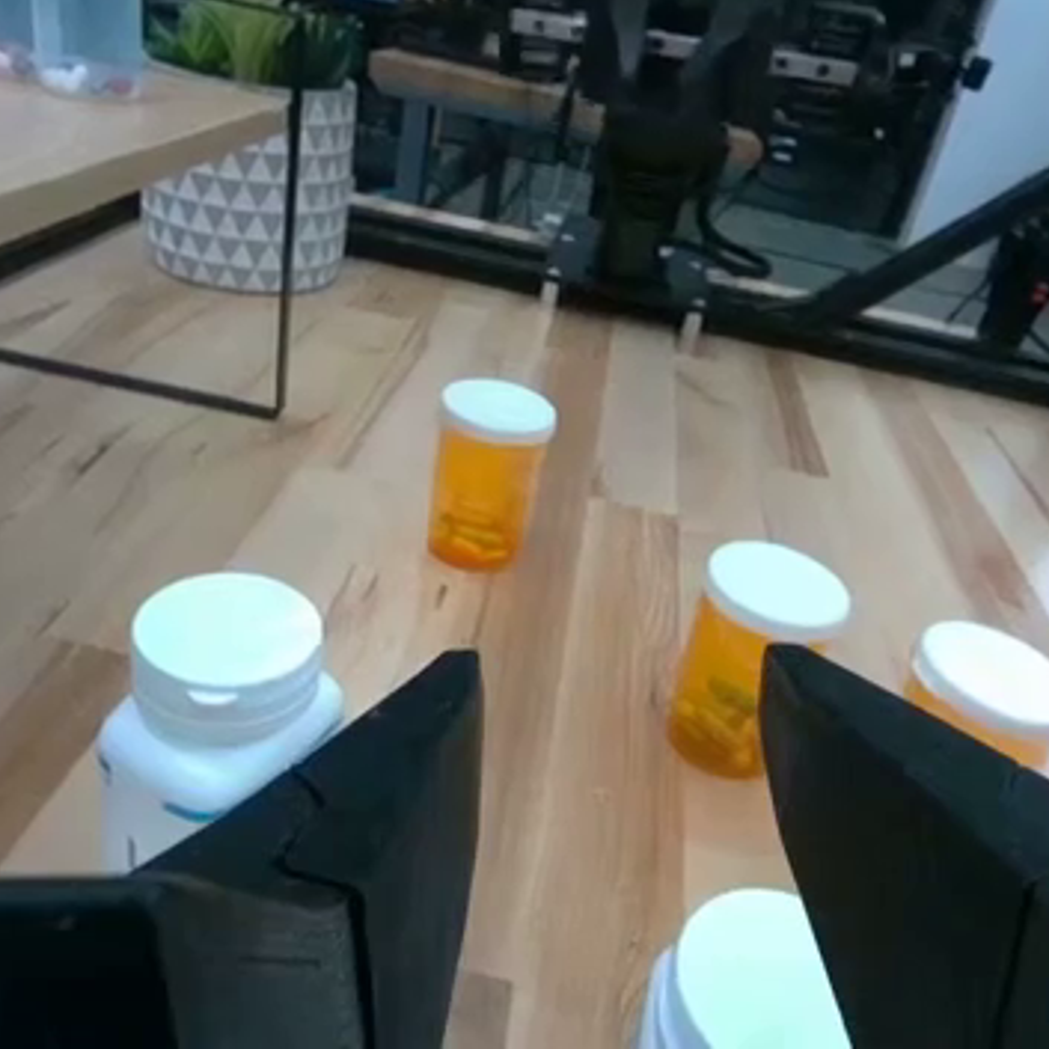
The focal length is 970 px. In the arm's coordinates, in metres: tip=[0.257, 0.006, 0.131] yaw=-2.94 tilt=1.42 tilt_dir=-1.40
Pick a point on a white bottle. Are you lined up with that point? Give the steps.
White bottle: at (230, 711)
Spot straight below the gripper: below the image
Error right in the image ≈ -0.058 m
Error up in the image ≈ 0.063 m
Image right, in the arm's axes = (cos(yaw), sin(yaw)) = (cos(-2.94), sin(-2.94)) = (-0.980, -0.200)
Image up, in the arm's axes = (-sin(yaw), cos(yaw)) = (0.200, -0.980)
Move = error right × image right + error up × image up = -0.058 × (-0.980, -0.200) + 0.063 × (0.200, -0.980) = (0.069, -0.050) m
New position = tip + move = (0.257, 0.006) + (0.069, -0.050) = (0.326, -0.044) m
Distance to move = √(0.069² + (-0.050)²) = 0.085 m
Lined up (within 0.02 m)? 0.085 ≥ 0.02, so no
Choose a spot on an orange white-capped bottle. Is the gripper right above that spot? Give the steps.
Orange white-capped bottle: at (500, 420)
Spot straight below the gripper: below the image
Error right in the image ≈ -0.008 m
Error up in the image ≈ 0.251 m
Image right, in the arm's axes = (cos(yaw), sin(yaw)) = (cos(-2.94), sin(-2.94)) = (-0.980, -0.200)
Image up, in the arm's axes = (-sin(yaw), cos(yaw)) = (0.200, -0.980)
Move = error right × image right + error up × image up = -0.008 × (-0.980, -0.200) + 0.251 × (0.200, -0.980) = (0.058, -0.244) m
New position = tip + move = (0.257, 0.006) + (0.058, -0.244) = (0.315, -0.238) m
Distance to move = √(0.058² + (-0.244)²) = 0.251 m
Lined up (within 0.02 m)? 0.251 ≥ 0.02, so no
